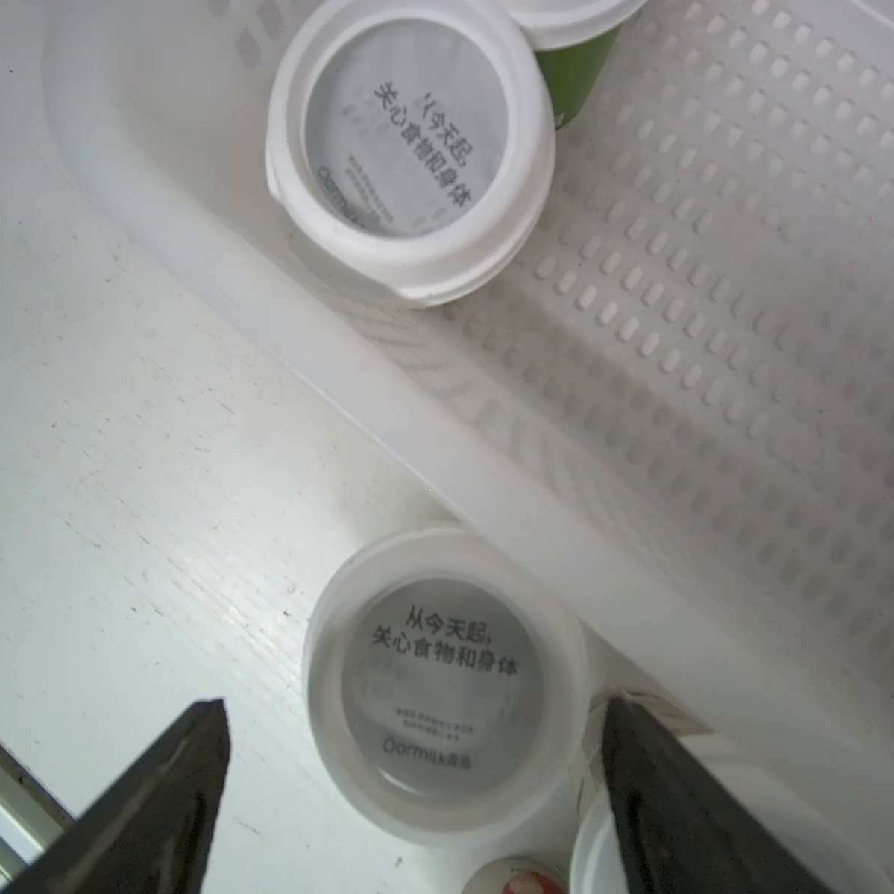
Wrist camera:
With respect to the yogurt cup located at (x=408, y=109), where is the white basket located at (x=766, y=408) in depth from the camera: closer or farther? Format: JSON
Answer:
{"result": "farther"}
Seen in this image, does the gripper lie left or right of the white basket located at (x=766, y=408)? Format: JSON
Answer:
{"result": "left"}
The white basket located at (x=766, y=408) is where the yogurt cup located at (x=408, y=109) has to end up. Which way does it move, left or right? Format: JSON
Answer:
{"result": "right"}
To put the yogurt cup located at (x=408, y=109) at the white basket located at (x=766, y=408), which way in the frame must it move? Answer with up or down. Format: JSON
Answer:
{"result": "down"}
